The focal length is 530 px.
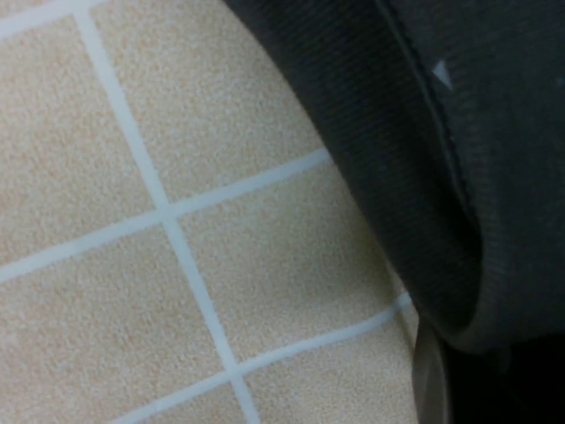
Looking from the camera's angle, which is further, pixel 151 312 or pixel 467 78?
pixel 151 312

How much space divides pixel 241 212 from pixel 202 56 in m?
0.030

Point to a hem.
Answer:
(476, 194)

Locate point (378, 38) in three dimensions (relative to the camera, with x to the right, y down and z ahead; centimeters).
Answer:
(1.6, -2.9, 9.0)

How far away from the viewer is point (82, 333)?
105 mm

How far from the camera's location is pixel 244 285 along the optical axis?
4.33 inches

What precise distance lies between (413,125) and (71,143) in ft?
0.200

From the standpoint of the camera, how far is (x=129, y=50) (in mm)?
94

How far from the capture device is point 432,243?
9.8cm

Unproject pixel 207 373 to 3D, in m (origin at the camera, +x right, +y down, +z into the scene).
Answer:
(-0.016, 0.035, 0.113)

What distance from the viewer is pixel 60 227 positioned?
0.098 m

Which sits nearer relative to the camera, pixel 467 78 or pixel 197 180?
pixel 467 78

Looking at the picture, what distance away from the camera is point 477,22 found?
7.8 cm

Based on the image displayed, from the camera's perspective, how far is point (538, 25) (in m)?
0.077

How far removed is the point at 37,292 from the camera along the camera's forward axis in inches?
3.95

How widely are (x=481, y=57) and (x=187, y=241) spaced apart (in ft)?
0.201

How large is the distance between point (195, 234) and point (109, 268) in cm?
1.8
